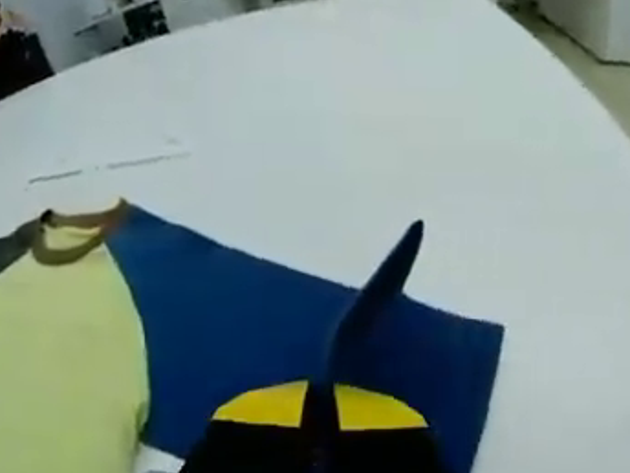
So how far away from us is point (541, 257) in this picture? approx. 8.8 in
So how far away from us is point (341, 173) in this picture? approx. 12.5 in
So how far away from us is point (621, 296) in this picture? approx. 7.3 in
